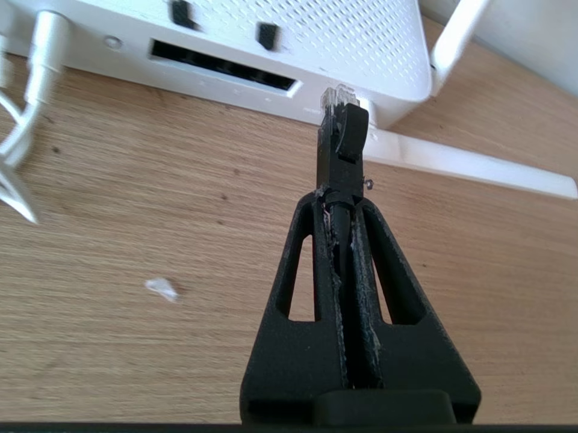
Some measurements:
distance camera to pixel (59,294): 12.0 cm
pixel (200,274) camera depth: 13.8 cm
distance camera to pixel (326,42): 15.7 cm
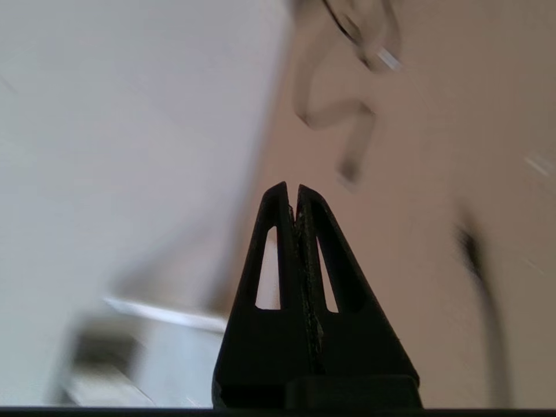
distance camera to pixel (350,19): 47.1 cm
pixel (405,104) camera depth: 37.9 cm
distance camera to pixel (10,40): 38.9 cm
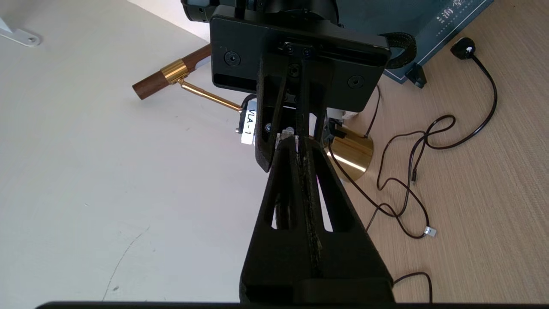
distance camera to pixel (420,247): 39.7 cm
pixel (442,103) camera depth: 47.5 cm
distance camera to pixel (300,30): 16.8 cm
